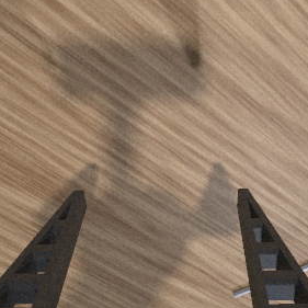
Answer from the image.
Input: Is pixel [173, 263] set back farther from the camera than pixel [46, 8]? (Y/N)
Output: Y.
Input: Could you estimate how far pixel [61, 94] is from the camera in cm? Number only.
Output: 17.4
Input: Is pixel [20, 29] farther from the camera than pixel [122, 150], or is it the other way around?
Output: pixel [122, 150]
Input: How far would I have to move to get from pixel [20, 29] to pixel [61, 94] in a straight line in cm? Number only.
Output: 3.2
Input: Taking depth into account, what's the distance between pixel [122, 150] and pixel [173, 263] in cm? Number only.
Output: 8.5
